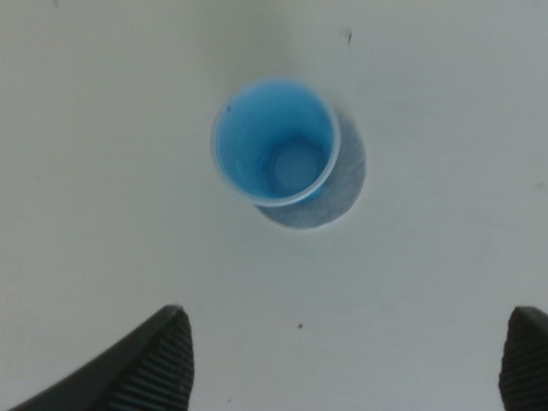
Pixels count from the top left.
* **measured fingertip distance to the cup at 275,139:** 0.258 meters
